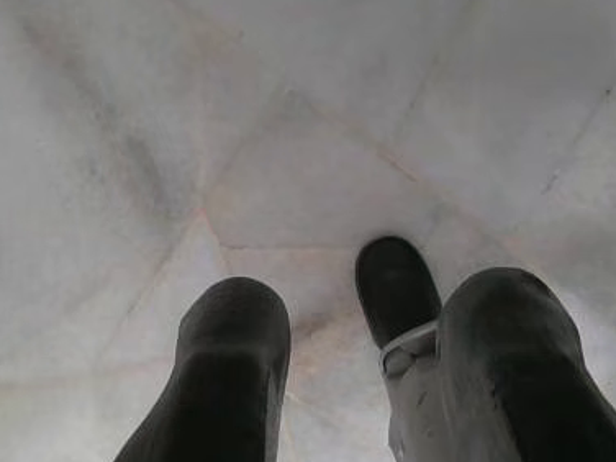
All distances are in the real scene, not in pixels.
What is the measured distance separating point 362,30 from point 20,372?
0.453 meters

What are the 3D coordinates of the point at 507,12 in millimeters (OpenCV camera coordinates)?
(173, -188, 596)

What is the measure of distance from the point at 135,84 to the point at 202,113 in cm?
6.6

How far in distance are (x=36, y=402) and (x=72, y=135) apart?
10.18 inches

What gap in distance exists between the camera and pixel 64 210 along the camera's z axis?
62.8 centimetres

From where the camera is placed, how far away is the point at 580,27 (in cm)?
59.4

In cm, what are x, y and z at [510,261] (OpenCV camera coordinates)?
(18.4, 2.9, 60.8)

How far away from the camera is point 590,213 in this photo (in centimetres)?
60.3

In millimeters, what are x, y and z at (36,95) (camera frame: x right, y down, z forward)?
(-246, -122, 623)

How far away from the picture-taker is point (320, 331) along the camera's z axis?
621 millimetres

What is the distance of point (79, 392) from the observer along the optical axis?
639 mm

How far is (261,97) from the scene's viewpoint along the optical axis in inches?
24.04

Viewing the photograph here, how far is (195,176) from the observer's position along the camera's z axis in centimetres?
61.9

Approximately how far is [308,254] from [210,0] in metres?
0.240

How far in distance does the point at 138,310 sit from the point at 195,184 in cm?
13.1

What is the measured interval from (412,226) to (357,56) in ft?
0.518

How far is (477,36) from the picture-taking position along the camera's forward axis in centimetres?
59.8

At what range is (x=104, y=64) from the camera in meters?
0.617
